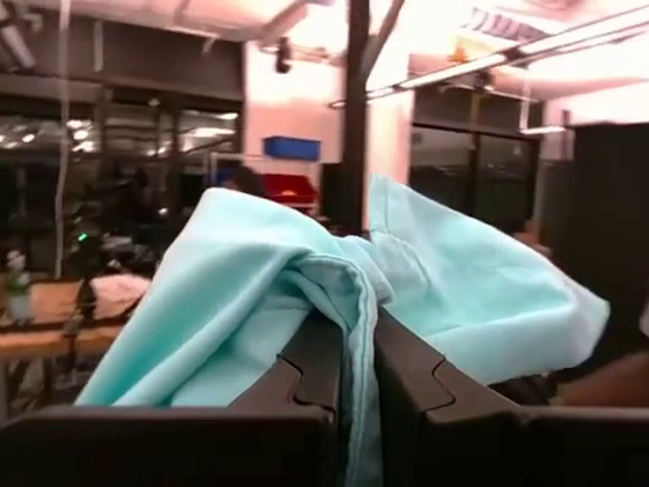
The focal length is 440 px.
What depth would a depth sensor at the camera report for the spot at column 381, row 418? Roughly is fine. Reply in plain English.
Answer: That's 76 millimeters.
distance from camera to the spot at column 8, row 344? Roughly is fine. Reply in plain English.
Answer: The spot at column 8, row 344 sits about 1741 millimeters away.
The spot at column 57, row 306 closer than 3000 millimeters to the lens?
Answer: yes
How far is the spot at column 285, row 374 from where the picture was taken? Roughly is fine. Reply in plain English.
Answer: 68 millimeters.
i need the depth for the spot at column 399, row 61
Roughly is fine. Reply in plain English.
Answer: That's 4065 millimeters.
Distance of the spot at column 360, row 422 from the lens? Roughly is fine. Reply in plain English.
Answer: About 82 millimeters.
